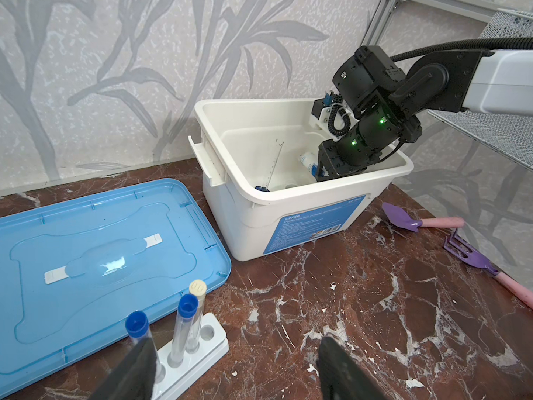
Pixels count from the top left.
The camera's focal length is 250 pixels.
> For horizontal centring in the photo, must the blue lid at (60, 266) travel left or right?
right
> Horizontally in the image, is the white bin at (266, 222) on the left or the right of the blue lid?
right
